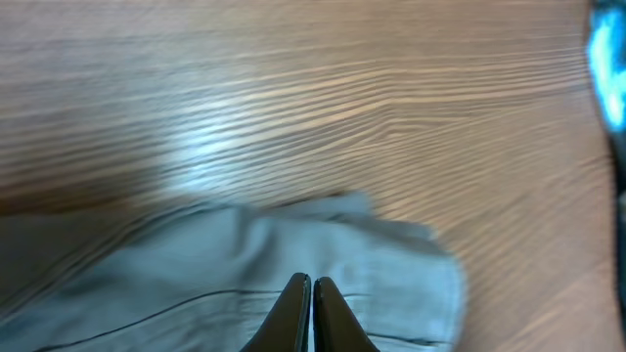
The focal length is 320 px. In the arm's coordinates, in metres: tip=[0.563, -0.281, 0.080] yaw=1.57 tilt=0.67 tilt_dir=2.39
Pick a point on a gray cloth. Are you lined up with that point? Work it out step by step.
Gray cloth: at (196, 284)
Spot straight below the gripper: (238, 242)
Offset right in the picture ~ -0.021 m
Offset up in the picture ~ -0.019 m
Picture right, in the arm's axes = (cos(yaw), sin(yaw)) = (cos(1.57), sin(1.57)) = (0.001, 1.000)
Picture up, in the arm's axes = (-sin(yaw), cos(yaw)) = (-1.000, 0.001)
Move = offset right * picture right + offset up * picture up = -0.021 * (0.001, 1.000) + (-0.019) * (-1.000, 0.001) = (0.019, -0.021) m
Target = tip + move = (0.563, -0.281) + (0.019, -0.021) = (0.582, -0.302) m
Distance to move = sqrt(0.019**2 + (-0.021)**2) = 0.028 m
Lined up (within 0.02 m)? 0.028 >= 0.02, so no
